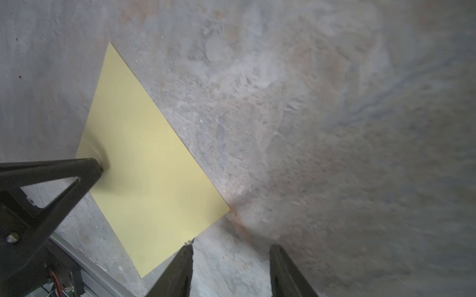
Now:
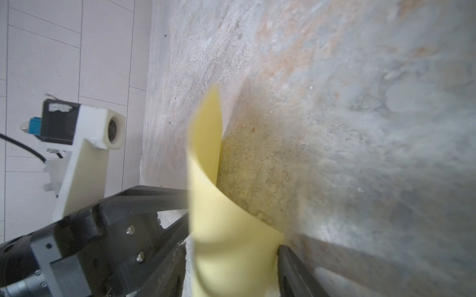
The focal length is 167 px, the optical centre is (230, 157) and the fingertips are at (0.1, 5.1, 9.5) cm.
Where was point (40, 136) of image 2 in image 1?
out of view
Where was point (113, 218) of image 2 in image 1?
out of view
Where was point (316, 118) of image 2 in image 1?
[170, 67]
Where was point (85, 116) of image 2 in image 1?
out of view
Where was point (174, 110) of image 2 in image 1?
[21, 57]
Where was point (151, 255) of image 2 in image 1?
[28, 233]
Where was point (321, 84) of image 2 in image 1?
[168, 34]
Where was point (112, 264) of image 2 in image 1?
out of view
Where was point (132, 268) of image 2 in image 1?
[1, 252]
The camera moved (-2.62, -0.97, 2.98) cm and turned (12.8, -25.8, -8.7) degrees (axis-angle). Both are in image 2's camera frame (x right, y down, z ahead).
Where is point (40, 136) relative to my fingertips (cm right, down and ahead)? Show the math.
Match in image 1: out of view, so can't triangulate
Depth by eye: about 13.1 cm
Right of the camera = (x - centre x) * depth / focal length = (40 - 230) * 13.1 / 167 = -14.9 cm
Down from the camera = (y - centre y) * depth / focal length = (136 - 157) * 13.1 / 167 = -1.6 cm
From the fingertips = (right, down, depth) - fingertips = (-14.9, -1.6, 13.1) - (0.1, 5.1, 9.5) = (-15.0, -6.7, 3.6) cm
Would the fingertips close on that exact spot? no
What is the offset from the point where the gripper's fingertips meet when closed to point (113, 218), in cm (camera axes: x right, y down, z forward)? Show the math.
Match in image 1: out of view, so can't triangulate
Depth by eye: about 12.7 cm
Right of the camera: about -8.9 cm
Down from the camera: about 4.4 cm
From the fingertips = (right, down, depth) - fingertips = (-8.9, 4.4, 12.7) - (0.1, 5.1, 9.5) = (-9.0, -0.7, 3.2) cm
Would the fingertips close on that exact spot? no
